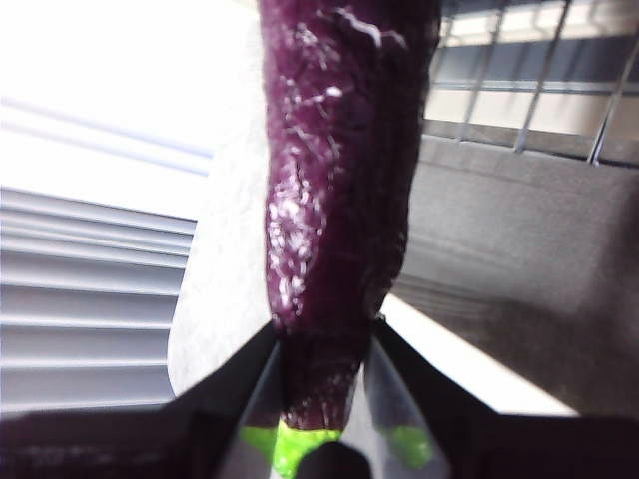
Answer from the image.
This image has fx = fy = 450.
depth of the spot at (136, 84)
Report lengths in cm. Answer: 106.4 cm
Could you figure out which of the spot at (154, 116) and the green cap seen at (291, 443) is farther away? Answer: the spot at (154, 116)
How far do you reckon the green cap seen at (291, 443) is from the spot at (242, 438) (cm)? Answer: 4.3 cm
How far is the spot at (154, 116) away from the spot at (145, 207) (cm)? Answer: 24.3 cm
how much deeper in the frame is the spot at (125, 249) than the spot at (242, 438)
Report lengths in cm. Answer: 114.1 cm
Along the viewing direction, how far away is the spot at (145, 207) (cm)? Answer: 120.4 cm
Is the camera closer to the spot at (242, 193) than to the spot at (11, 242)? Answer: yep
